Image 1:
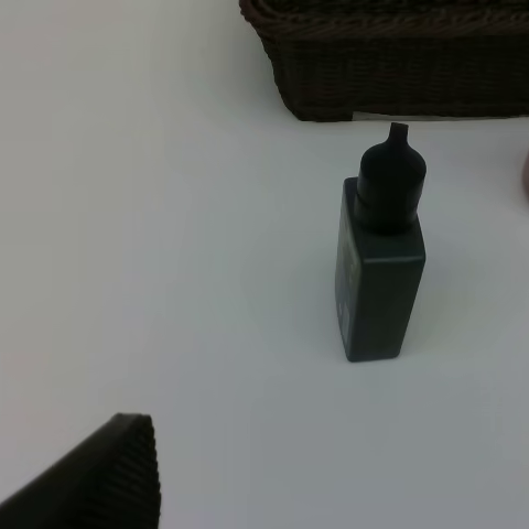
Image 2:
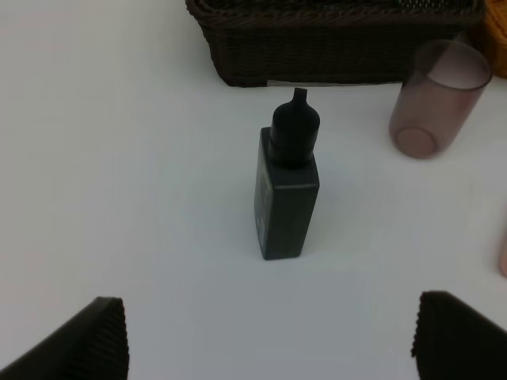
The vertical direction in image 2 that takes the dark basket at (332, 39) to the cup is down.
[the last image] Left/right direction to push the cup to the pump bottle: left.
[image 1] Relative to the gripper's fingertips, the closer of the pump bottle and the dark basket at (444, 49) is the pump bottle.
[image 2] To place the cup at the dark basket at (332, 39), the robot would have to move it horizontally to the left in the image.
